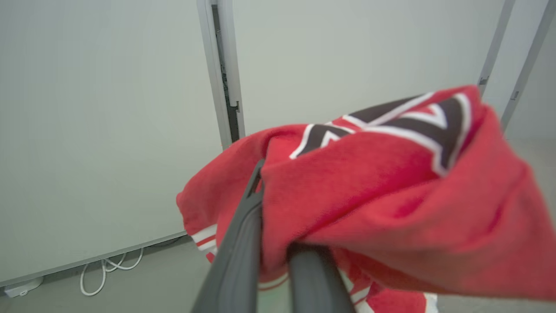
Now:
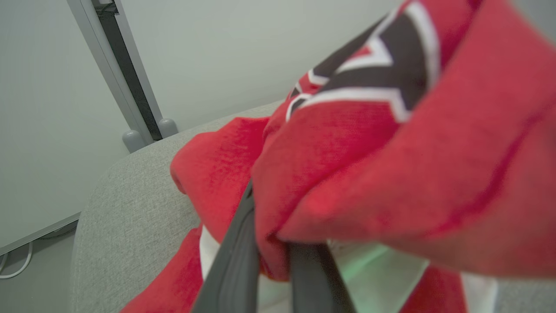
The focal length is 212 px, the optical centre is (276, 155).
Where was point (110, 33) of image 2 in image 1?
[233, 122]
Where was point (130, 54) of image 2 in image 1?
[241, 134]
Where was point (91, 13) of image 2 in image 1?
[226, 112]
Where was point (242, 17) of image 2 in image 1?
[316, 112]
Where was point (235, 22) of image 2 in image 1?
[310, 115]
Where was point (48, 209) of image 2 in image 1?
[165, 226]
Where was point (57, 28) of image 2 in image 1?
[207, 120]
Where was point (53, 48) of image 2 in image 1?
[201, 130]
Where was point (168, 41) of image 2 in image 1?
[265, 127]
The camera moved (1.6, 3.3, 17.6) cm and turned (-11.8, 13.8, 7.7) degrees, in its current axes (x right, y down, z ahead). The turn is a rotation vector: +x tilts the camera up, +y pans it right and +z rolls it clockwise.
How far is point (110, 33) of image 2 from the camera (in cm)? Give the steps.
Match in image 1: (233, 122)
Lens distortion: too large to triangulate
Depth by eye ≈ 37.6 cm
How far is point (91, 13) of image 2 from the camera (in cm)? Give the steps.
Match in image 1: (226, 112)
Lens distortion: too large to triangulate
Depth by eye ≈ 34.5 cm
